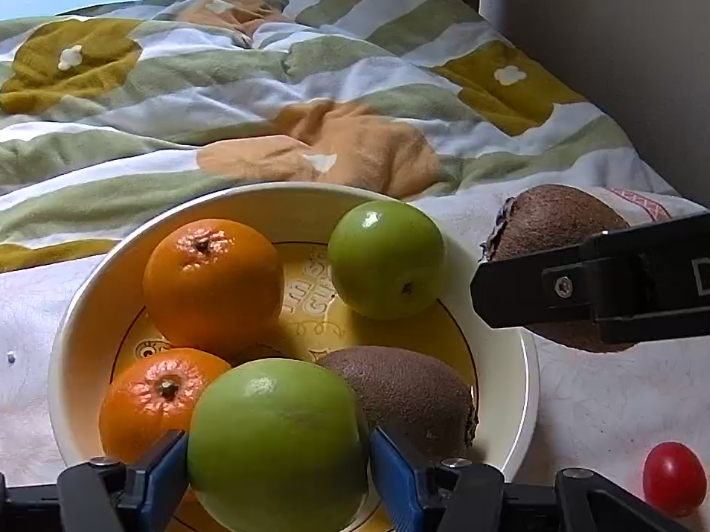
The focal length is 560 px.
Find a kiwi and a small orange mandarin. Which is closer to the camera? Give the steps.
Kiwi: pixel (411, 394), depth ~ 19.3 cm
Small orange mandarin: pixel (213, 277), depth ~ 22.1 cm
Comparison: 19.3 < 22.1
Closer: kiwi
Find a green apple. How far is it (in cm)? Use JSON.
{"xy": [275, 448], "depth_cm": 12.5}
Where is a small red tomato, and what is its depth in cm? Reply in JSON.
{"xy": [672, 472], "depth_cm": 18.8}
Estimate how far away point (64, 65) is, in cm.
78.6
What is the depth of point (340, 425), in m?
0.131
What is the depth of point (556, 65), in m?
1.017
